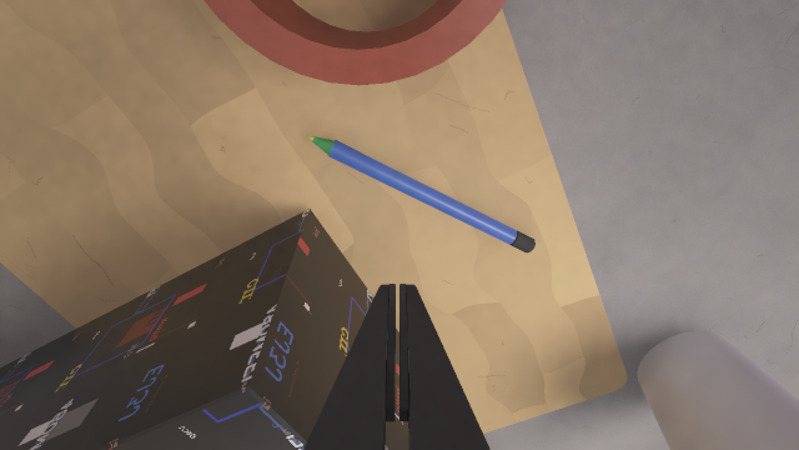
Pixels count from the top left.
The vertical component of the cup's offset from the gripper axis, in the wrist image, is 9.2 cm down.
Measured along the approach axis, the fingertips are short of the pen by 7.1 cm.
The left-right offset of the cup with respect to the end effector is 14.7 cm to the right.
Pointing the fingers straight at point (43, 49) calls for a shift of 13.2 cm to the left and 5.3 cm up.
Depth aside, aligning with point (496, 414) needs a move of 6.0 cm to the right and 15.7 cm down.
